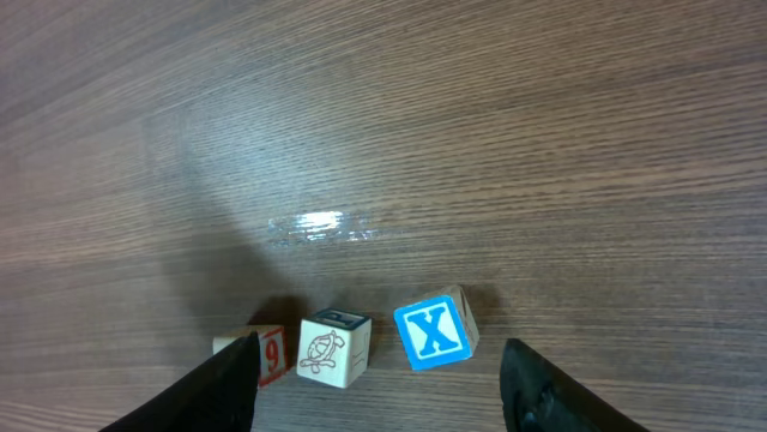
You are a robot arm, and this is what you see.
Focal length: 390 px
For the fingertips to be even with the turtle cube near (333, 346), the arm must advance 7.9 cm.
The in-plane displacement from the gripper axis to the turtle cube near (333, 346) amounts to 2.4 cm left and 7.1 cm down.
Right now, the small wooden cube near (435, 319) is 8.7 cm from the gripper tips.
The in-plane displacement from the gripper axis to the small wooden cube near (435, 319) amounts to 2.5 cm right and 4.6 cm down.
